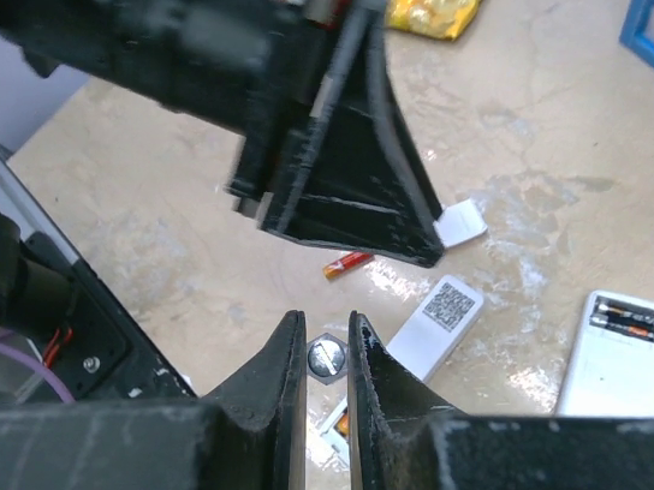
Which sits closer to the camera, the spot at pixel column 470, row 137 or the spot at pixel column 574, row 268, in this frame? The spot at pixel column 574, row 268
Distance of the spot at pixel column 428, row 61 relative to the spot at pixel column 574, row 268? 9.4 in
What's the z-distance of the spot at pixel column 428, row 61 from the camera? 17.9 in
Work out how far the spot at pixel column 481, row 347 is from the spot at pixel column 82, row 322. 13.9 in
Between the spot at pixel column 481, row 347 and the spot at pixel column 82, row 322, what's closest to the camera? The spot at pixel column 481, row 347
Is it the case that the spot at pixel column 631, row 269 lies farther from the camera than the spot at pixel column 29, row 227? No
